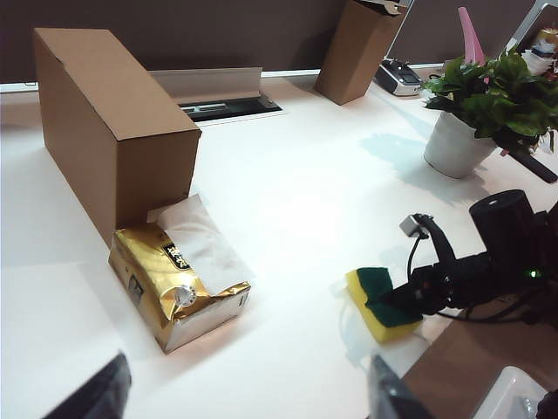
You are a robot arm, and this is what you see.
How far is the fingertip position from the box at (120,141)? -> 0.330 m
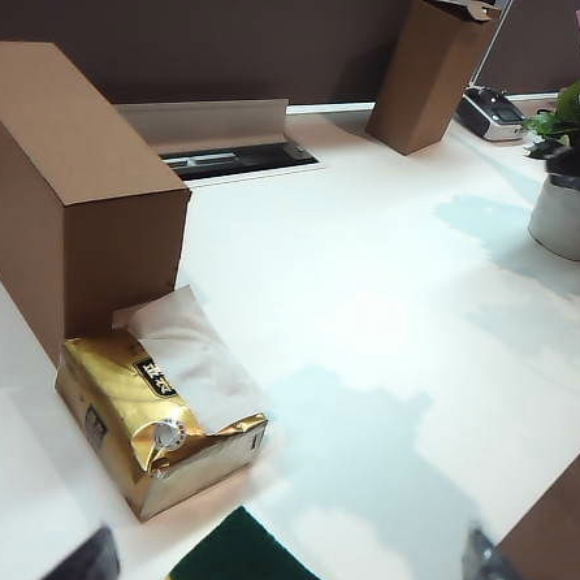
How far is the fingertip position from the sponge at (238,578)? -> 0.321 m
